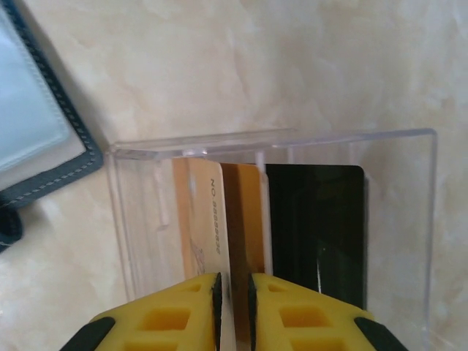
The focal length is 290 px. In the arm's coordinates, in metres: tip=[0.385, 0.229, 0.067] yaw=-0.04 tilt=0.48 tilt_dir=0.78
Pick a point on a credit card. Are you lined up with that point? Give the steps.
Credit card: at (209, 227)
Spot straight below the gripper: (236, 287)
Error right in the picture ≈ -0.006 m
Error up in the picture ≈ 0.018 m
Picture right, in the arm's axes = (cos(yaw), sin(yaw)) = (cos(-0.04), sin(-0.04)) = (0.999, -0.040)
Picture up, in the arm's axes = (-sin(yaw), cos(yaw)) = (0.040, 0.999)
Move = error right · picture right + error up · picture up = -0.006 · (0.999, -0.040) + 0.018 · (0.040, 0.999) = (-0.005, 0.018) m
Goal = tip + move = (0.385, 0.229) + (-0.005, 0.018) = (0.380, 0.247) m
Distance to move = √((-0.005)² + 0.018²) = 0.019 m
Lined up (within 0.02 m)? 0.019 < 0.02, so yes
